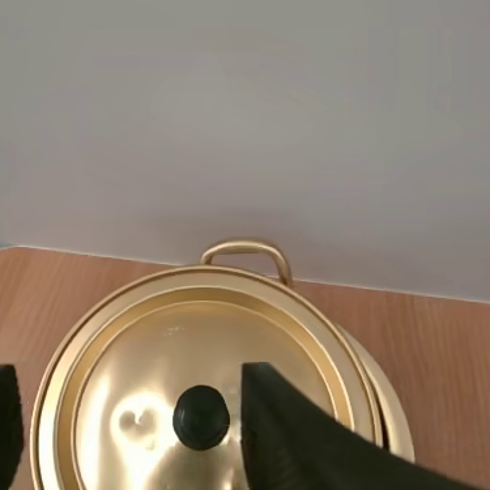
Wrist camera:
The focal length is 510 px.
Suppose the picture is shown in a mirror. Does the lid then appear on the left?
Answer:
no
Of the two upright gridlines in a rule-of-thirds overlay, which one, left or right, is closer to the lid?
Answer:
left
